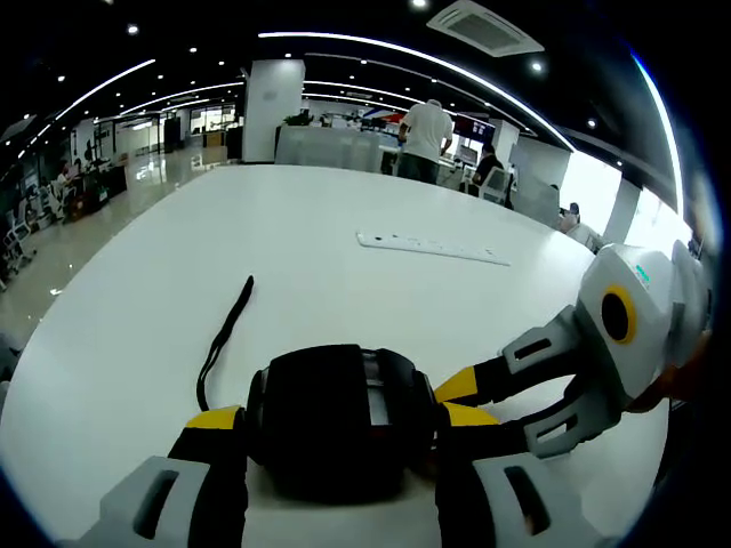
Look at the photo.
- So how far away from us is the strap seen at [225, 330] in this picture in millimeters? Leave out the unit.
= 181
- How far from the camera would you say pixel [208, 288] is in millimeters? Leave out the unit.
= 223
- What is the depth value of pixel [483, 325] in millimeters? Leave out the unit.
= 244
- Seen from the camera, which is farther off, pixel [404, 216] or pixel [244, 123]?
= pixel [244, 123]
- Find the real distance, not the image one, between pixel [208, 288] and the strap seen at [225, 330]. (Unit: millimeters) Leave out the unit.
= 71
